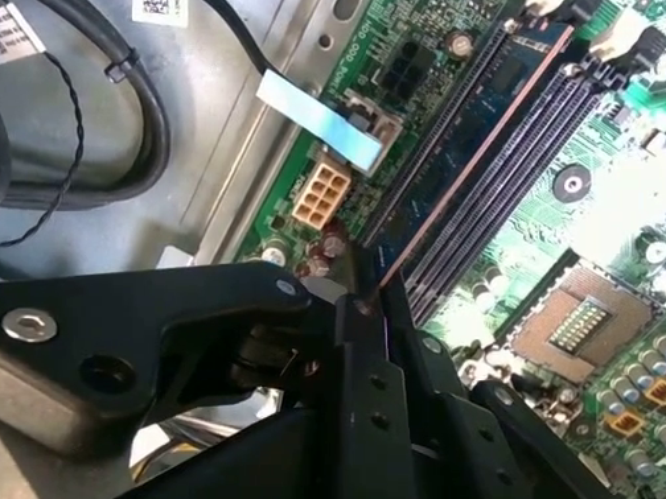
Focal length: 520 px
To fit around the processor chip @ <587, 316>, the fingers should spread 0.039 m.
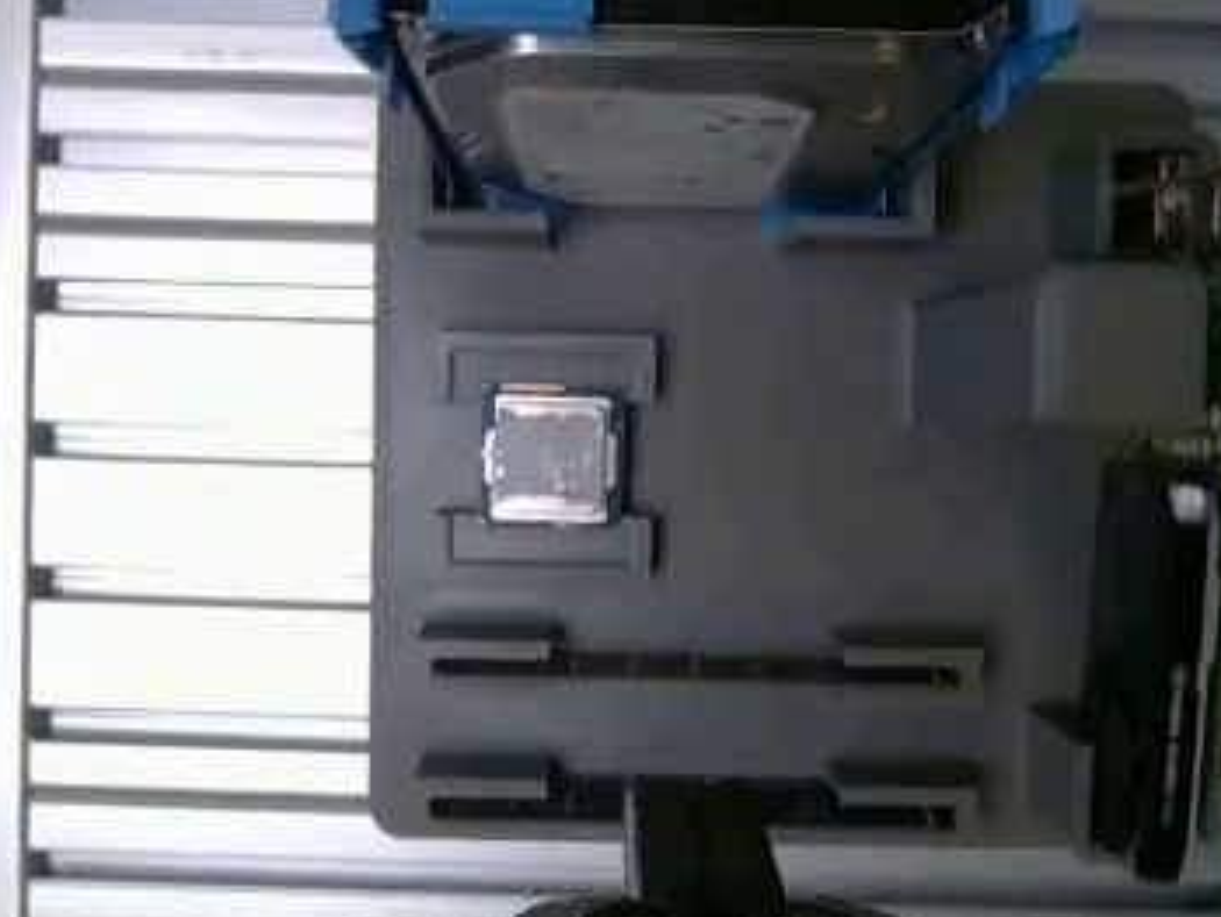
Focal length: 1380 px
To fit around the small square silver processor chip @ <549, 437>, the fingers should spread 0.035 m.
